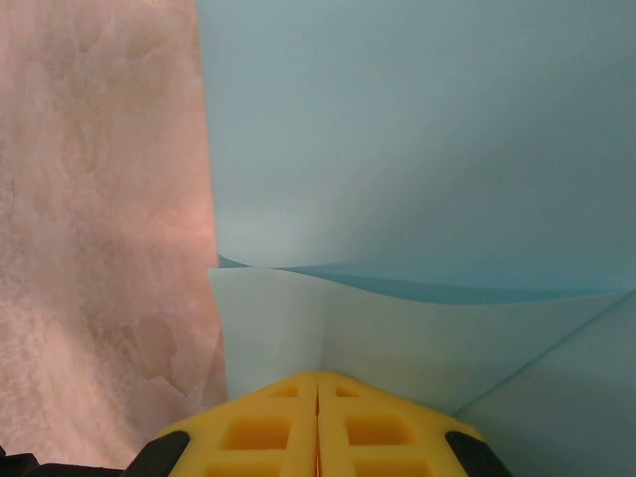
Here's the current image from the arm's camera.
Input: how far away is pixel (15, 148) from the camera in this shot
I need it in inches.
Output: around 8.4 in
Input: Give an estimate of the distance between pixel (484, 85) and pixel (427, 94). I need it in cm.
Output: around 1.0 cm
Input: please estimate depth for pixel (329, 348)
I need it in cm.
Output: around 9.1 cm
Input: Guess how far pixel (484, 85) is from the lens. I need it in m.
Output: around 0.064 m
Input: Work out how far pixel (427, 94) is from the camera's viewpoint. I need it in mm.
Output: around 70 mm
